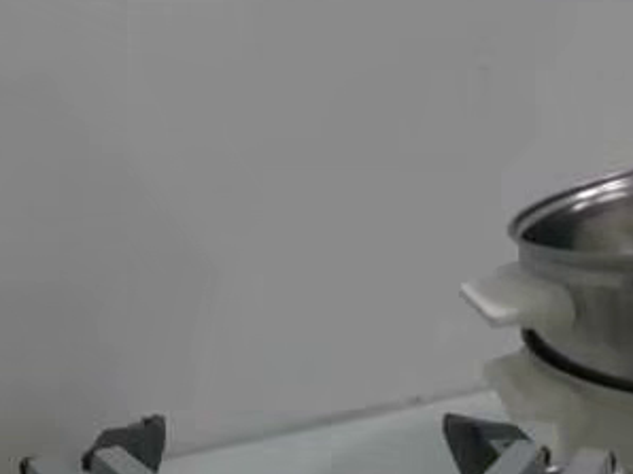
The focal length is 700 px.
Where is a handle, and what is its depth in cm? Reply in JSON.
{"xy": [515, 298], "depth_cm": 39.2}
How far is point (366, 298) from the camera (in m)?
0.73
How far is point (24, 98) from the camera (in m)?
0.67
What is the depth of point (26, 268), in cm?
70.1
